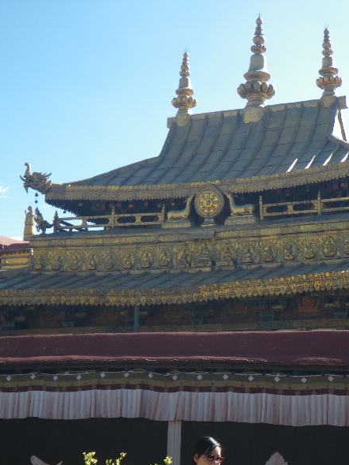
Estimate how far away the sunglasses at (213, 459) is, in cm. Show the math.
Edge pixels: (204, 456), (224, 460)
Actual span ≈ 11.4 cm
Span in pixels = √((224 − 204)² + (460 − 456)²) = 20 px
Focal length ≈ 1130 px
Distance from the camera = focal length × actual span ÷ span in pixels = 1130 × 11.4 ÷ 20 = 644.1 cm
